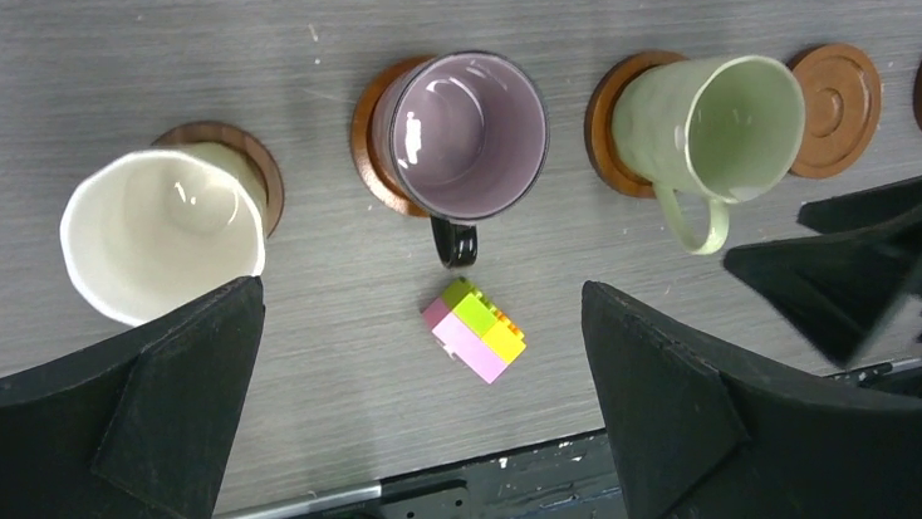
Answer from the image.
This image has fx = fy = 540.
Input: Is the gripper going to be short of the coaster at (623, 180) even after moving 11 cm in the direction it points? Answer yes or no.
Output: Yes
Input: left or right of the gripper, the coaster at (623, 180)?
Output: Right
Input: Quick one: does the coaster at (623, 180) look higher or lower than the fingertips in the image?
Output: Higher
